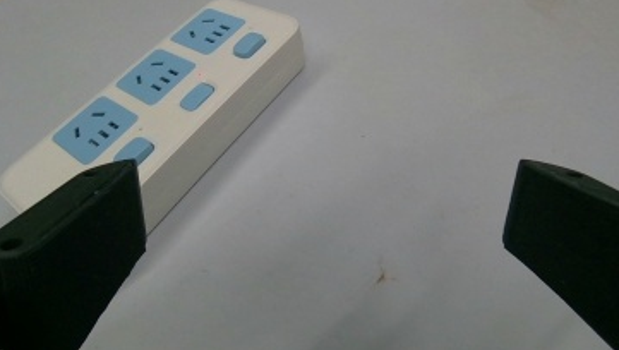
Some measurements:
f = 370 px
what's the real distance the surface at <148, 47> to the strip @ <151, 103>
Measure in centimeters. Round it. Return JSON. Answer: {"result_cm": 10}
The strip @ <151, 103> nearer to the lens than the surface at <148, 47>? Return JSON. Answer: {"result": true}
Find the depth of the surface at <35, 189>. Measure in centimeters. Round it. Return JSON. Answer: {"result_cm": 16}
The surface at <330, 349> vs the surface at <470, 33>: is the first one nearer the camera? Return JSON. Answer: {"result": true}
